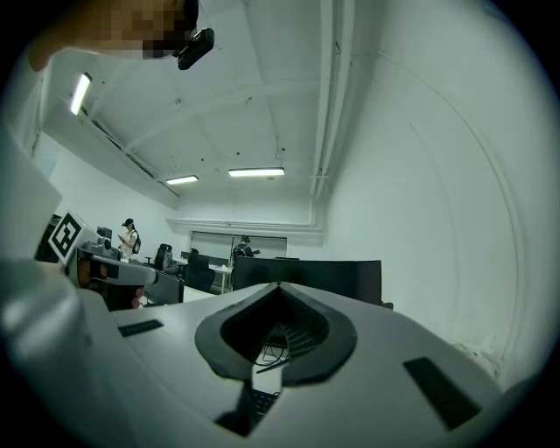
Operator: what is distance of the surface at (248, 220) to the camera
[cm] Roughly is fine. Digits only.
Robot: 386
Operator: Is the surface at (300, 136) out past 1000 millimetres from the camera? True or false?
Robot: true
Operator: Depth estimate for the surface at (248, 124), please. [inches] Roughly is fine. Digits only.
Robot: 83
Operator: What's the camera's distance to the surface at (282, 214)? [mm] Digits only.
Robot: 3711
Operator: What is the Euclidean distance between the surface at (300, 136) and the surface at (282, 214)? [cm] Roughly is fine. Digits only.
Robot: 205
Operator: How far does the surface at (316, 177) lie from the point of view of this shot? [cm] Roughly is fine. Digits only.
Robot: 252
